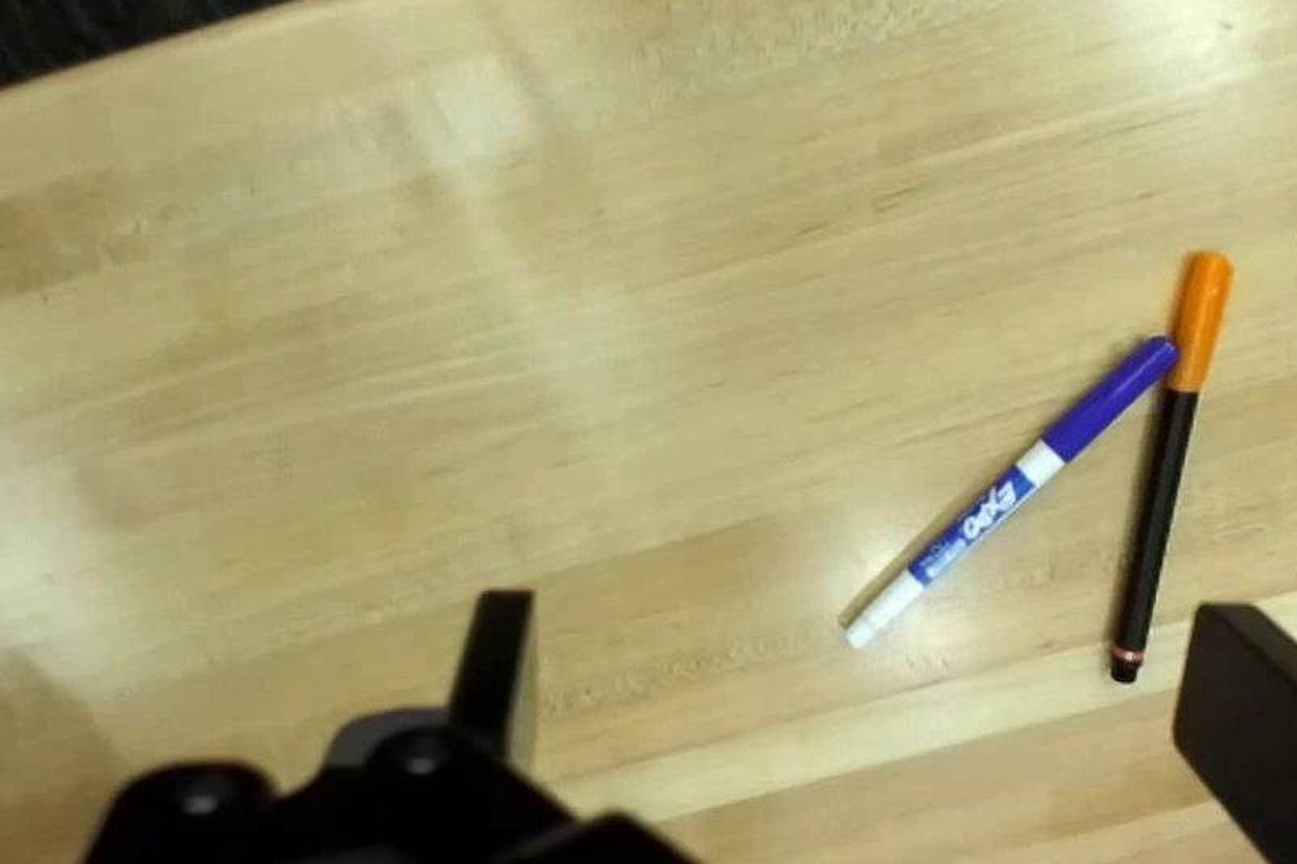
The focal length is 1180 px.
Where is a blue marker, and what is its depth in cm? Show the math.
Position in the image: (1144, 365)
Edges: (847, 640), (1170, 343)
Apparent size = √((1170 - 847)² + (640 - 343)²) = 439 px
Physical size ≈ 13.6 cm
Distance = focal length · physical size / apparent size = 1180 · 13.6 / 439 = 36.6 cm
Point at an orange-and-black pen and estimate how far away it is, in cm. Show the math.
Position in the image: (1202, 301)
Edges: (1119, 680), (1213, 252)
Apparent size = √((1213 - 1119)² + (680 - 252)²) = 438 px
Physical size ≈ 14.2 cm
Distance = focal length · physical size / apparent size = 1180 · 14.2 / 438 = 38.3 cm
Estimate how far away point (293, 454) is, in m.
0.368
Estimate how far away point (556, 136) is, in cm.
33.5
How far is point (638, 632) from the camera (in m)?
0.395
